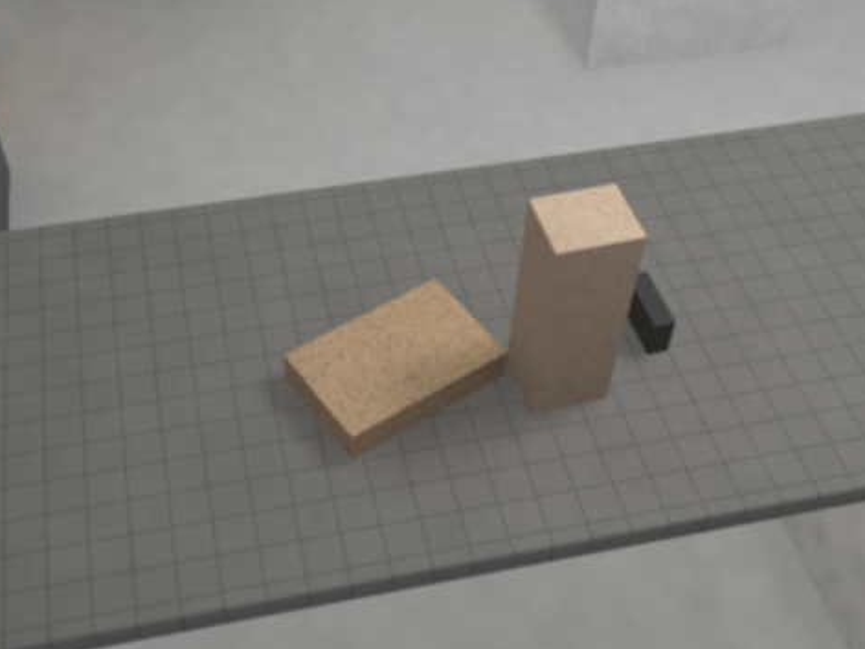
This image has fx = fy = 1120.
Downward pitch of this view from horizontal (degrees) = 48
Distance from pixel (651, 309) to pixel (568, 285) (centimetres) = 20.0
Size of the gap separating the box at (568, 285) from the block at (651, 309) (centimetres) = 6.2
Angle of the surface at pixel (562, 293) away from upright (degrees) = 0
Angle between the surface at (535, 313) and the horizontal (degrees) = 90
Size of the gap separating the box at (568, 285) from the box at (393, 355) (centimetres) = 0.8
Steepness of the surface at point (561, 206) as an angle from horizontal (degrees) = 0
